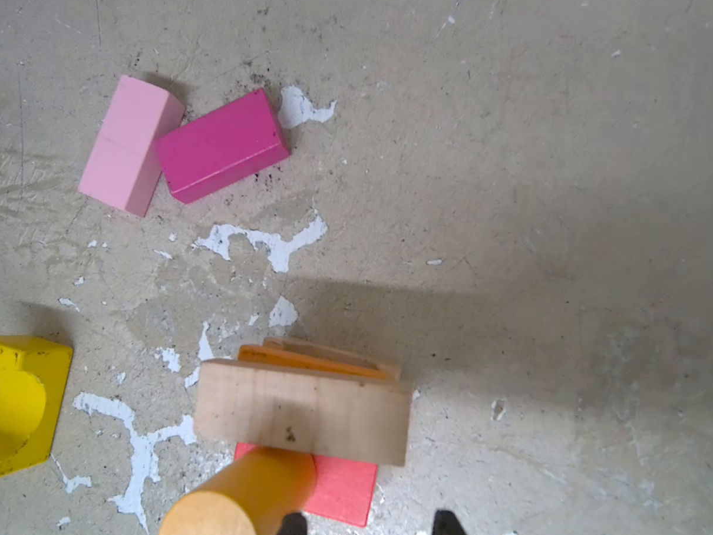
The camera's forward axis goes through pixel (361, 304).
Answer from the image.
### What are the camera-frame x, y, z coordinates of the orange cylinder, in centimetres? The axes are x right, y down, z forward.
(-3.8, 5.4, 10.4)

